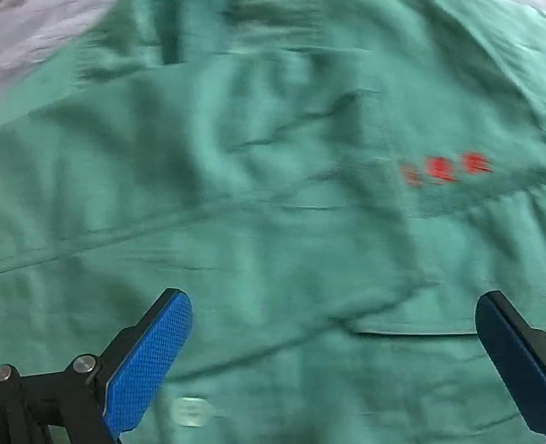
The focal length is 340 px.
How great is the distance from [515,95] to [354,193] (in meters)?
0.114

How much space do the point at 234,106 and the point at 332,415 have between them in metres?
0.162

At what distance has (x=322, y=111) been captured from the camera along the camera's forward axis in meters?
0.169

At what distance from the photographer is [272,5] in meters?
0.181

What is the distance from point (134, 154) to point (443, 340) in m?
0.185

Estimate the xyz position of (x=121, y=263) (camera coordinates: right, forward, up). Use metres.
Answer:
(-0.080, 0.164, -0.023)

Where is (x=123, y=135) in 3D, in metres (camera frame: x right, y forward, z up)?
(-0.089, 0.182, 0.048)

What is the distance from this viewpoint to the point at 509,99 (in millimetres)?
147

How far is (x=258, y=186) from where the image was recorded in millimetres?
165

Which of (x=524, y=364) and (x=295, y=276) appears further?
(x=295, y=276)

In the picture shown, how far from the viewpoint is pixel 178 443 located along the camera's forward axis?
5.28 inches

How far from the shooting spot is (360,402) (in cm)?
13.2

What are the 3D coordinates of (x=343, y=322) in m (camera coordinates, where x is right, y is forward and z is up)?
(0.030, 0.143, -0.045)

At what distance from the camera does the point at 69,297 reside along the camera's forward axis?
16.4cm

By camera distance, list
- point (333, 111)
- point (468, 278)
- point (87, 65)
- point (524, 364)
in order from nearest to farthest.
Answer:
1. point (524, 364)
2. point (468, 278)
3. point (333, 111)
4. point (87, 65)

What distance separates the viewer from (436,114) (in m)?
0.157

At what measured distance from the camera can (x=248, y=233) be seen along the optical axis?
160mm

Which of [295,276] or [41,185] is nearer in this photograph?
[295,276]

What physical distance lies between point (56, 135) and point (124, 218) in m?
0.088

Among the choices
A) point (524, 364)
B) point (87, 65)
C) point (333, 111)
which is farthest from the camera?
point (87, 65)

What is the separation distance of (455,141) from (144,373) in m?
0.169

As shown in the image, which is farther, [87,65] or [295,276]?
[87,65]

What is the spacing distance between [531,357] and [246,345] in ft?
0.379
